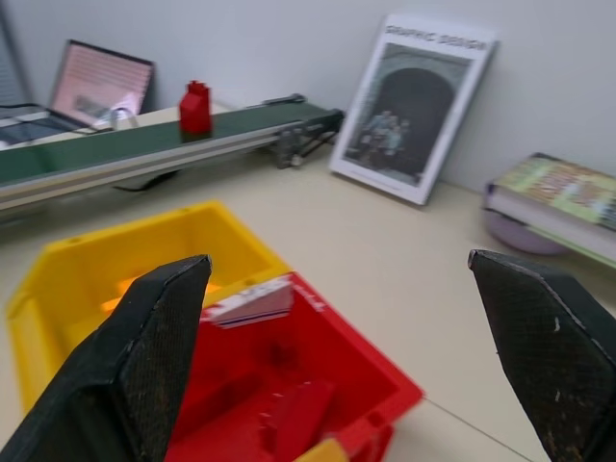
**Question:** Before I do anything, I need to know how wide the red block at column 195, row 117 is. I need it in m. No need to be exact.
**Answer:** 0.04 m

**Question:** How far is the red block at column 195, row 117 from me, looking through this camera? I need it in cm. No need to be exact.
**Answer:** 51 cm

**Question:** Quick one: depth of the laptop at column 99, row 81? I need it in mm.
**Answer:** 1093 mm

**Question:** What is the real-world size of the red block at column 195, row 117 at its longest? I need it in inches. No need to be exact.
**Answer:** 3 in

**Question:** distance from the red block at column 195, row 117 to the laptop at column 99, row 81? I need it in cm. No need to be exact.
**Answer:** 79 cm

